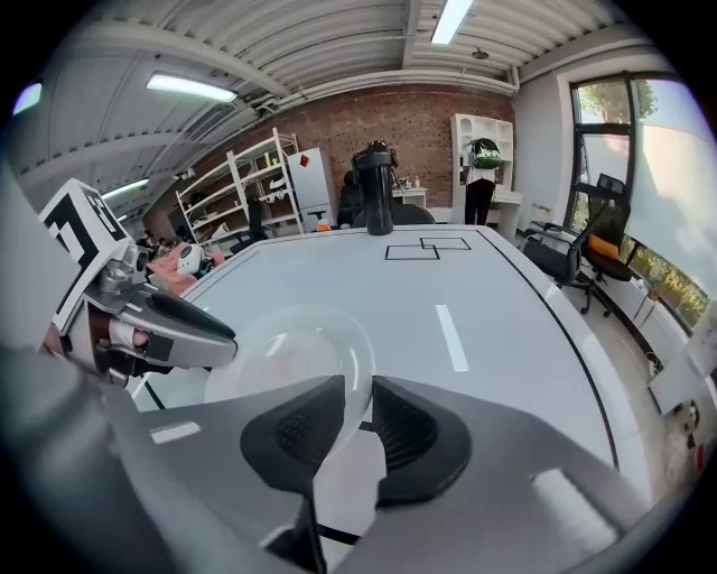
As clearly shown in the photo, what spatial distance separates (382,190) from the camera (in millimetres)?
334

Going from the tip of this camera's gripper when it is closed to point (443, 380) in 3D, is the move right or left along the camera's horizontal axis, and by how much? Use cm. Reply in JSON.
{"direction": "right", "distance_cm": 7.4}

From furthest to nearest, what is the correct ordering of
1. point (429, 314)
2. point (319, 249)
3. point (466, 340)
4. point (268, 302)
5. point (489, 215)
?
point (489, 215) > point (319, 249) > point (268, 302) > point (429, 314) > point (466, 340)

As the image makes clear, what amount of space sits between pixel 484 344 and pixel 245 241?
2.98m

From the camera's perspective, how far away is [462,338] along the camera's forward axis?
0.14m

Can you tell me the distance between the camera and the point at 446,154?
214.5 centimetres

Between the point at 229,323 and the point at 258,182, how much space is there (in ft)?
12.25

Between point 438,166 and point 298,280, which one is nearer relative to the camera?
point 298,280

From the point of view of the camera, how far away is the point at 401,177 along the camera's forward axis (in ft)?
8.24

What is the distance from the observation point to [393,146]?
2222 mm

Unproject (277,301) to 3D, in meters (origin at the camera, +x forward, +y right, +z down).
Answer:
(0.238, -0.122, 0.013)

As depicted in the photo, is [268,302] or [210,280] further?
[210,280]

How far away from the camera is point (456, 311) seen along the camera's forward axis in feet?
0.57

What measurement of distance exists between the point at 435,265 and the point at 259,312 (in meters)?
0.28

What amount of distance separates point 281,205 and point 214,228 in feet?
6.92

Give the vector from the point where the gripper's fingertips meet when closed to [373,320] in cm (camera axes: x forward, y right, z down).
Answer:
(7.6, 2.3, -2.2)

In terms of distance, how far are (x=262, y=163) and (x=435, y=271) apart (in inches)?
151.58

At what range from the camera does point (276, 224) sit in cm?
327.1

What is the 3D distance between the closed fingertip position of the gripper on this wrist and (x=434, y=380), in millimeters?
70

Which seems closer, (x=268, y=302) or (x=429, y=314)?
(x=429, y=314)

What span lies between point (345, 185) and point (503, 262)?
2202mm

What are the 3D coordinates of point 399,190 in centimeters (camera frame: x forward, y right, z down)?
(221.3, 58.8, -148.5)

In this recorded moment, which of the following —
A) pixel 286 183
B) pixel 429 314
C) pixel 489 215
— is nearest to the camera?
pixel 429 314

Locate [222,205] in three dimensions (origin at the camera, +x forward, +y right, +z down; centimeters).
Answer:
(300.2, -311.8, -197.4)

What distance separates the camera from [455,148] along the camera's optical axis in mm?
1950

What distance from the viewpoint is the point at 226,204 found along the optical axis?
2.98 meters
